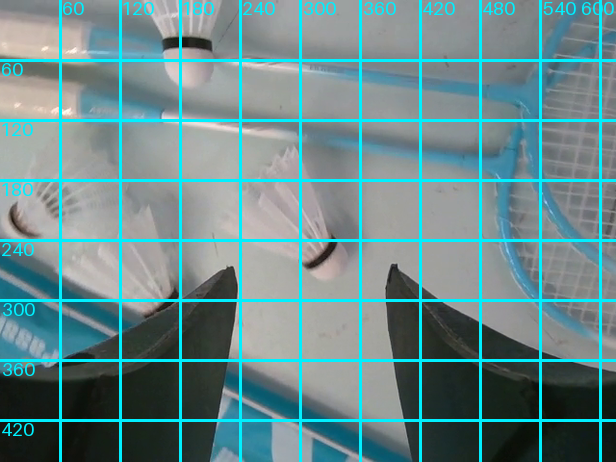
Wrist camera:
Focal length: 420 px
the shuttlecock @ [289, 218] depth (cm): 22.6
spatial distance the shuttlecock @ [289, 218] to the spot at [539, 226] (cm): 15.2
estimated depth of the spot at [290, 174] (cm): 21.9
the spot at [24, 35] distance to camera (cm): 24.2
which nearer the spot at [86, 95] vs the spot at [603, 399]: spot at [603, 399]
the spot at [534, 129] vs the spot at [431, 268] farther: spot at [431, 268]
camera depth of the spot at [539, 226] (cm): 24.9
